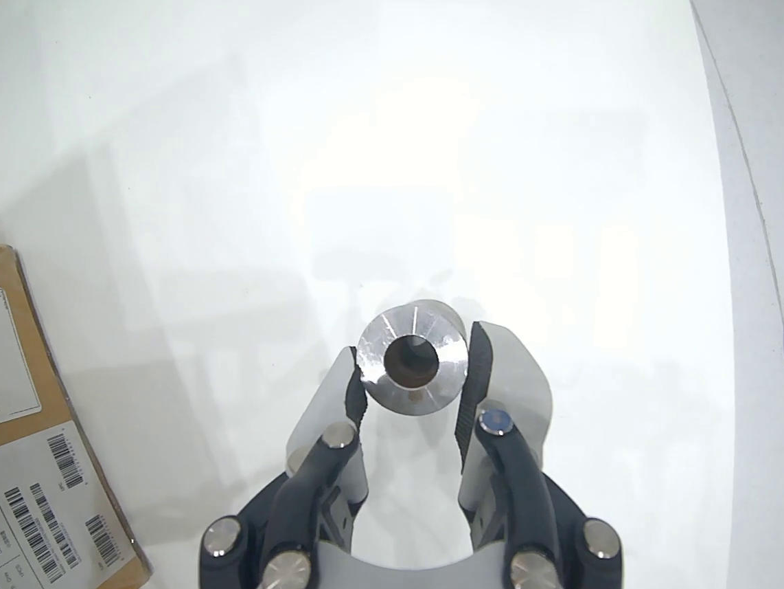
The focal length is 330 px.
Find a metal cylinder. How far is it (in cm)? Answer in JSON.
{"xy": [412, 357], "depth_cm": 11.0}
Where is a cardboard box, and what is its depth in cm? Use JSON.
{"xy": [71, 563], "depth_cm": 17.7}
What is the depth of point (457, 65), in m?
0.14
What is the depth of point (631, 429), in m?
0.15
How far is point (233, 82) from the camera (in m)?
0.15
